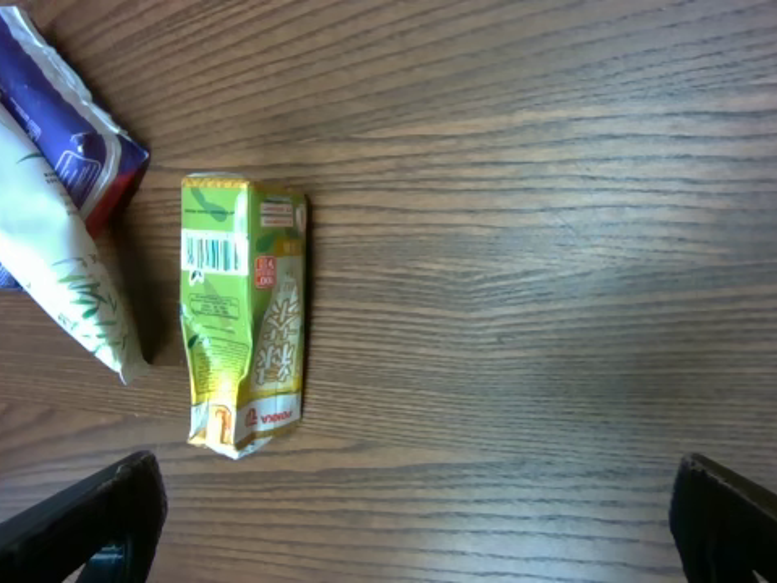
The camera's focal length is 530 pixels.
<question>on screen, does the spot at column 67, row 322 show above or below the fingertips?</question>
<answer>above</answer>
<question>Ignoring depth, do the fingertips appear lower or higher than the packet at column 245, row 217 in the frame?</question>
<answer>lower</answer>
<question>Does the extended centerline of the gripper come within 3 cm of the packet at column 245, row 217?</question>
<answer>no</answer>
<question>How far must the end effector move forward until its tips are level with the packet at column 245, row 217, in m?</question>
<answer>0.156 m</answer>
